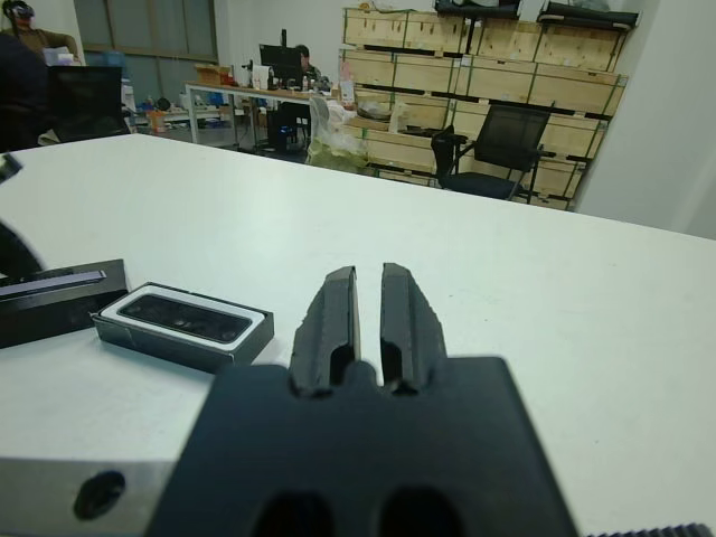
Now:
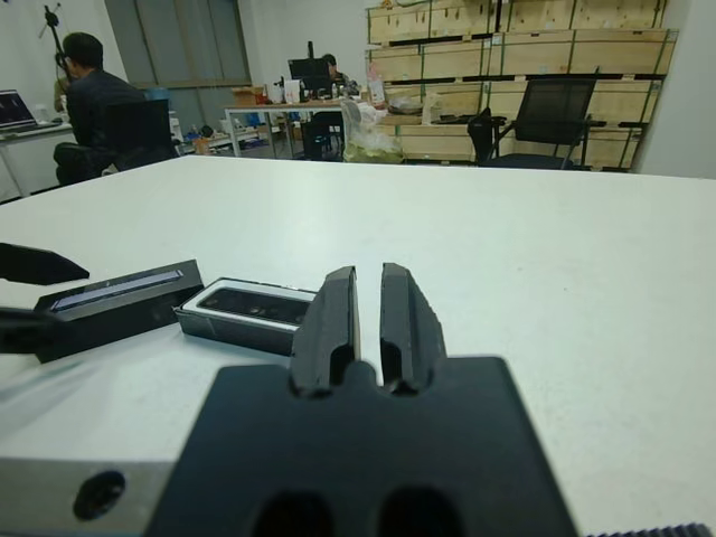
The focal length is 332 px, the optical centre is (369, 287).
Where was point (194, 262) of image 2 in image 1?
[120, 262]
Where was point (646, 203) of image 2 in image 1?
[570, 241]
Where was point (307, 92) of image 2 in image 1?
[276, 80]
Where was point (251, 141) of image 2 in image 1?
[211, 121]
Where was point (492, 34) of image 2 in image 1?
[463, 54]
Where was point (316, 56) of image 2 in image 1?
[288, 45]
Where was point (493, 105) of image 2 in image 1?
[457, 123]
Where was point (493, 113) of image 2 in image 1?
[456, 131]
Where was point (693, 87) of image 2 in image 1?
[634, 131]
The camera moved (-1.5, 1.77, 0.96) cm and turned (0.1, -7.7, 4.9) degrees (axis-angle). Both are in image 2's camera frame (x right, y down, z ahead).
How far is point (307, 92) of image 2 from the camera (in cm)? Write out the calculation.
In image 1: (276, 80)
Lens distortion: small
Without the rotation = (276, 80) rotated by (-0.1, 7.7, -4.9) degrees = (306, 94)
Disparity in y = 94 − 92 = 2 px, too small to triangulate
Depth ≈ 374.0 cm
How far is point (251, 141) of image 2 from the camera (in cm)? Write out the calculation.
In image 1: (211, 121)
Lens distortion: small
Without the rotation = (211, 121) rotated by (-0.1, 7.7, -4.9) degrees = (250, 142)
Disparity in x = 250 − 251 = -1 px, too small to triangulate
Depth ≈ 421.4 cm
